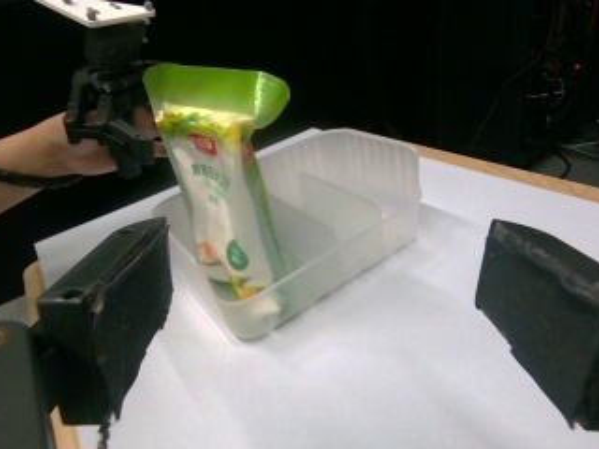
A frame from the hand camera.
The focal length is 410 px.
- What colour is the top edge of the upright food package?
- The top edge of the package is green.
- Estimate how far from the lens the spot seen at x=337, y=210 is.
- 42.1 centimeters
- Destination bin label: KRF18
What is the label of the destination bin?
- The destination bin's label is KRF18.
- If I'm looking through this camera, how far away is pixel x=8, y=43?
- 98.3 centimeters
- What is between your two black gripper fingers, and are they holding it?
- Your gripper fingers aren't holding anything; the package and container are beyond them.
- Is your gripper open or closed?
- It is open.
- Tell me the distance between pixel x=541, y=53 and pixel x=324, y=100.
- 87.6 centimeters
